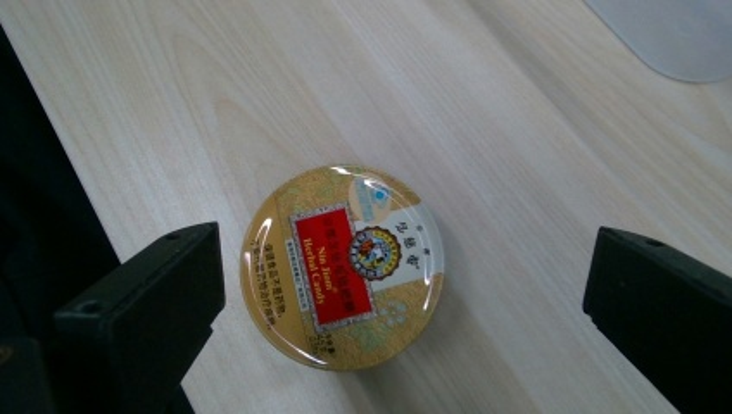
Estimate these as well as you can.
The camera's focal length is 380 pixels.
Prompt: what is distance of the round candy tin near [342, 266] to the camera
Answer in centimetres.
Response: Relative to the camera, the round candy tin near [342, 266] sits at a depth of 12.5 cm.

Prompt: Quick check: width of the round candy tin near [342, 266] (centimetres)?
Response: The span of the round candy tin near [342, 266] from edge to edge is 6.7 cm.

